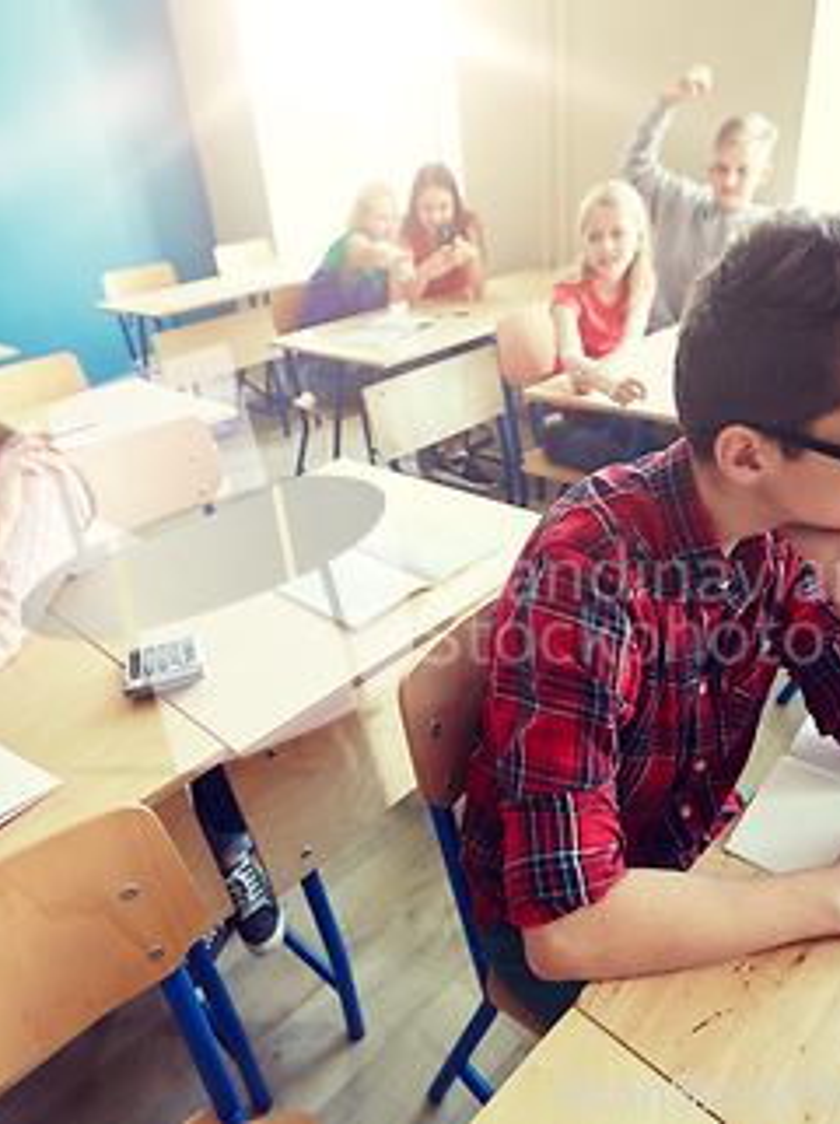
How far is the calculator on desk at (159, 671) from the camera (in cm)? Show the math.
Edge pixels: (124, 683), (204, 664)
True size ~ 13.1 cm
Size in pixels = sqrt((204 - 124)**2 + (683 - 664)**2) = 82 px
Focal length ~ 750 px
Depth = focal length * true size / size in pixels = 750 * 13.1 / 82 = 119.8 cm
